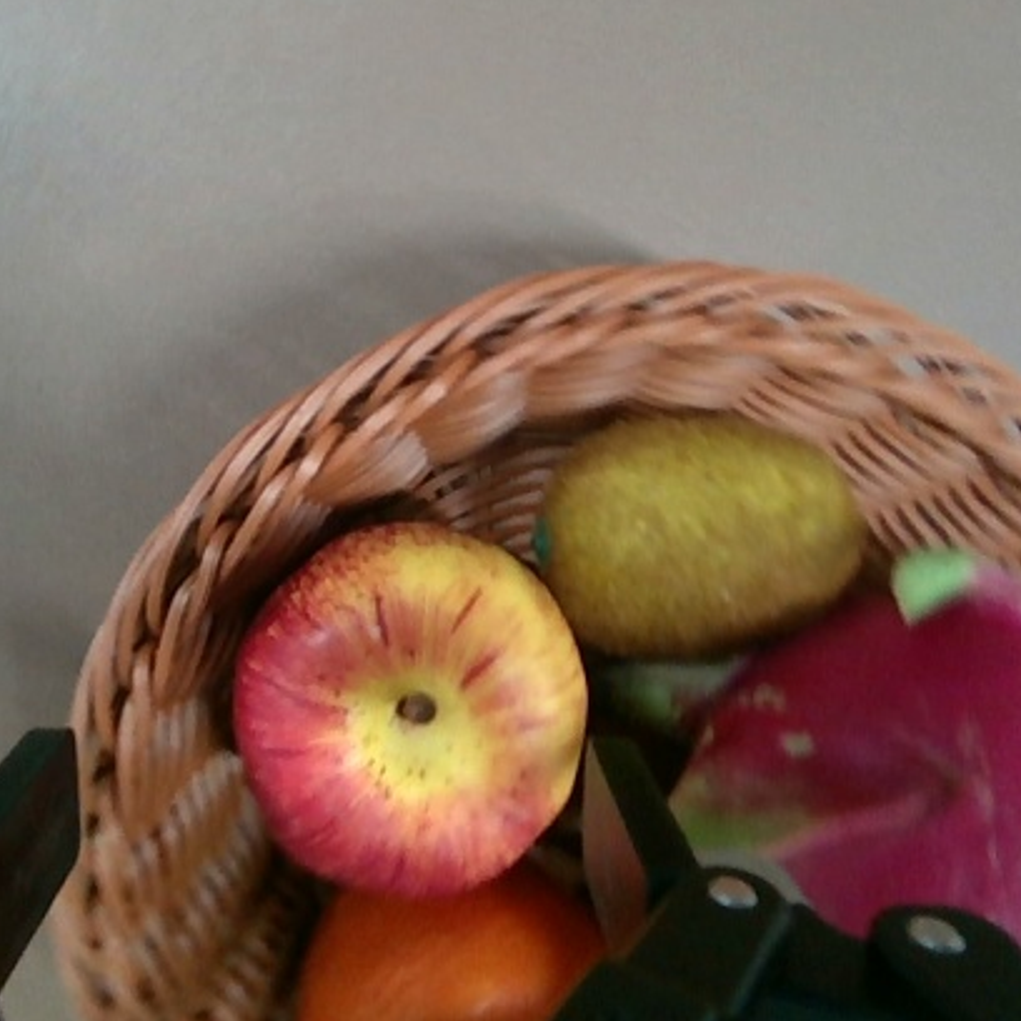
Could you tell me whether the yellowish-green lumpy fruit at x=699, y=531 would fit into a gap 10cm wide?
yes
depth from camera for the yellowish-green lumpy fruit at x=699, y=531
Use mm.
187mm
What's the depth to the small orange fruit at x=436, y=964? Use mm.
186mm
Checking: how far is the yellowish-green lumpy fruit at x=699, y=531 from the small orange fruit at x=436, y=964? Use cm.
9.8cm
